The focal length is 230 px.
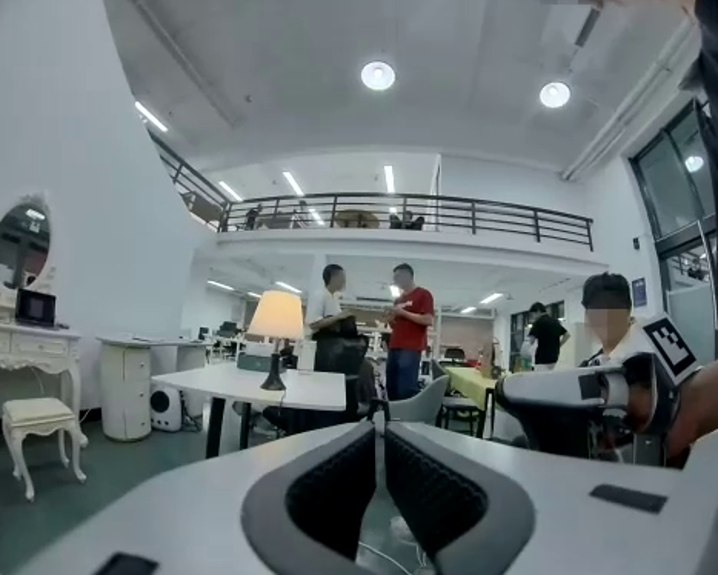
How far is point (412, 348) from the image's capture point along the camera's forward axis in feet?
6.917

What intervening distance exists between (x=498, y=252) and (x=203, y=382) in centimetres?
409.2

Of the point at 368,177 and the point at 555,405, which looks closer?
the point at 555,405

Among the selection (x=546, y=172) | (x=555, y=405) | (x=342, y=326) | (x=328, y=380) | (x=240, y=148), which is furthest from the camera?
(x=240, y=148)

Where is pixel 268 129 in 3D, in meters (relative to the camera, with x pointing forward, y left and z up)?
(4.468, 1.987, 3.417)

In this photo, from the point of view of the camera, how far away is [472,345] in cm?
542.6

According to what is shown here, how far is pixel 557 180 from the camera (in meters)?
3.676

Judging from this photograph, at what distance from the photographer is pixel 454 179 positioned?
4119mm

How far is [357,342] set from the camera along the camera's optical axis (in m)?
1.733

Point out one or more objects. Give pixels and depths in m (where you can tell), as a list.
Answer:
- white dresser (3,337)
- white table (229,383): 0.778 m
- lamp (274,329): 0.770 m
- small stool (45,422)
- red shirt (412,320): 2.155 m

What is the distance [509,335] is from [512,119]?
197.03 inches

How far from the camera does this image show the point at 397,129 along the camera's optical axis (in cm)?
416.7

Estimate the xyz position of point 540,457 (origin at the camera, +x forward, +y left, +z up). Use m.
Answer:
(0.052, -0.060, -0.056)

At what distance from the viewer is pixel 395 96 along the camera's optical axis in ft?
12.023

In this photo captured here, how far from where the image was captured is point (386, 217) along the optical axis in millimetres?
4261

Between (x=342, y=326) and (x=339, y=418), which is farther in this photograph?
(x=342, y=326)

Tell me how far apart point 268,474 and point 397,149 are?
5.249 meters

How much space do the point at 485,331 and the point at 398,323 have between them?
437.0cm
